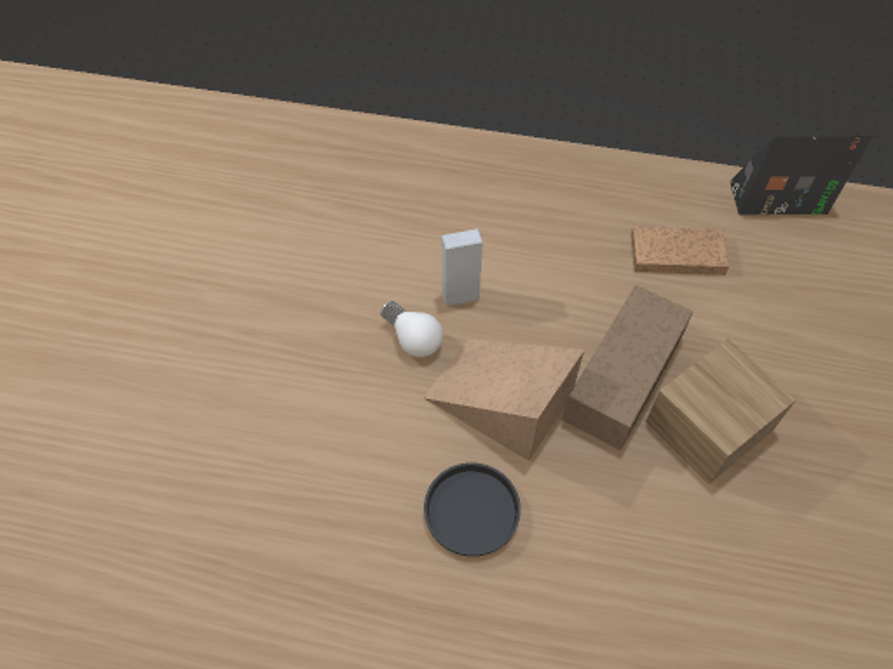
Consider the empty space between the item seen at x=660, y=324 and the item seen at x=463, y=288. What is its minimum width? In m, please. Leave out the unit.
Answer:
0.115
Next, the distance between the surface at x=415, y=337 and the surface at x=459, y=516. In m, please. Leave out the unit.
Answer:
0.146
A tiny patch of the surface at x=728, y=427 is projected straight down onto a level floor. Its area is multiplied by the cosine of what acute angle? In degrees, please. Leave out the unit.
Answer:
0
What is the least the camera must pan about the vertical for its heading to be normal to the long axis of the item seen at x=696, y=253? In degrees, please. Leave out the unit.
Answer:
2
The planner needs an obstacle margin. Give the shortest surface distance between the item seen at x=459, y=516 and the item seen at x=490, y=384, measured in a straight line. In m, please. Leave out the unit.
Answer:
0.024
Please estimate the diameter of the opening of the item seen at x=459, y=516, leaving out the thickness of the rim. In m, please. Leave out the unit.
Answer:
0.067
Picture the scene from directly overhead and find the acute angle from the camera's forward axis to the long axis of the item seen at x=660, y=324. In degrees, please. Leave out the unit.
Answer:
31
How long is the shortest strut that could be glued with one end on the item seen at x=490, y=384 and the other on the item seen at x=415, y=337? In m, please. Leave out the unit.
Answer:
0.016
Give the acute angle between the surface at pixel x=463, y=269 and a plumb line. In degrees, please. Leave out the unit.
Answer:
0
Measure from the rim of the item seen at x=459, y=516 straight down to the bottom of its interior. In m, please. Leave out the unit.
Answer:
0.008
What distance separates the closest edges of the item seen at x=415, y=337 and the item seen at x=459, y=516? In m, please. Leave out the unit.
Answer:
0.098
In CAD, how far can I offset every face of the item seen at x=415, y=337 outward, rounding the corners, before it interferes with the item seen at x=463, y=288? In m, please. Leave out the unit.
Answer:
0.027
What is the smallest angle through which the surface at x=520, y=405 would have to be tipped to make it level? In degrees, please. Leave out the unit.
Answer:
36
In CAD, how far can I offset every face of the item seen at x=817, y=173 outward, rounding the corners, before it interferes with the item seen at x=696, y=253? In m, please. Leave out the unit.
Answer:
0.037
